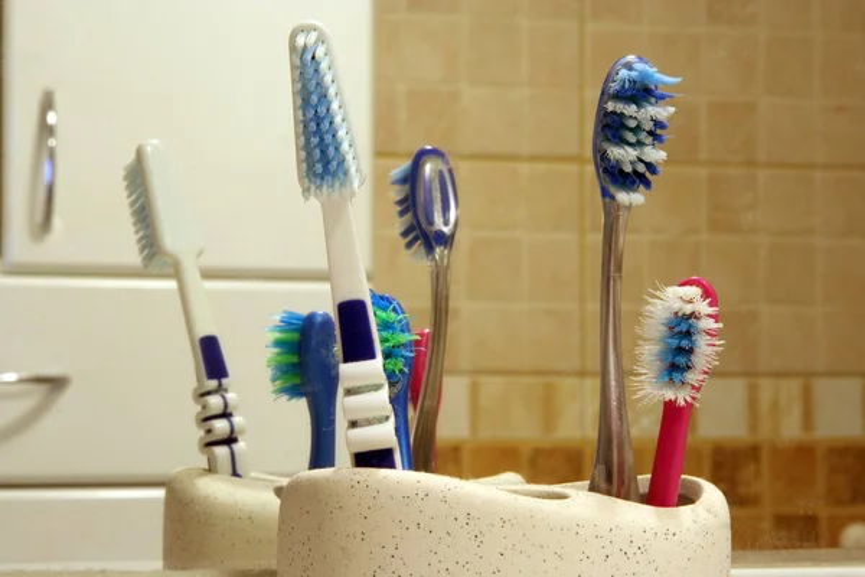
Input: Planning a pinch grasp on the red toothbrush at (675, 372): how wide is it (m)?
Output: 0.015 m
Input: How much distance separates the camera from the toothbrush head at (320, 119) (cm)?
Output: Estimated at 32.5 cm.
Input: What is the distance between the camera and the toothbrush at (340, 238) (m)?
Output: Depth: 0.322 m.
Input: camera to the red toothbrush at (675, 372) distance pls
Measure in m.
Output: 0.339 m or so.
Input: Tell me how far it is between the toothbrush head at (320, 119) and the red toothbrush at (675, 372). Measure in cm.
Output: About 9.2 cm apart.
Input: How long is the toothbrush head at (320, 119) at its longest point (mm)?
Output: Roughly 36 mm.
